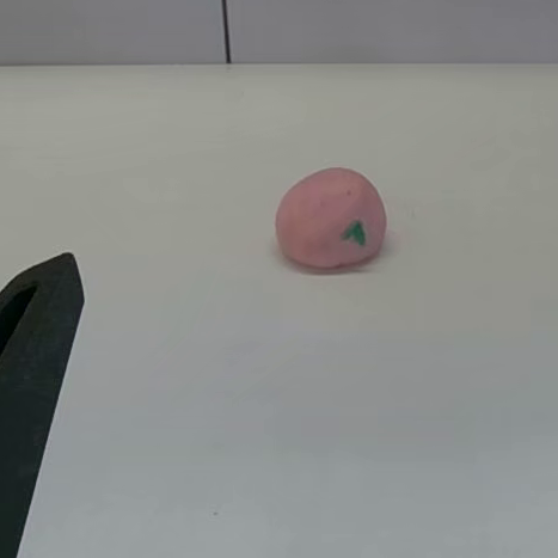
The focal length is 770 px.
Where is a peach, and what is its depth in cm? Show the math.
Location: (330, 216)
Endpoints: (275, 220), (386, 220)
Apparent size = 386 - 275 = 111 px
True size: about 6.0 cm
Distance = focal length * true size / apparent size = 770 * 6.0 / 111 = 41.6 cm
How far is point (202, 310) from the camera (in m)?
0.404
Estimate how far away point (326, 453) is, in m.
0.327
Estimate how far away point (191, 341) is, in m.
0.385
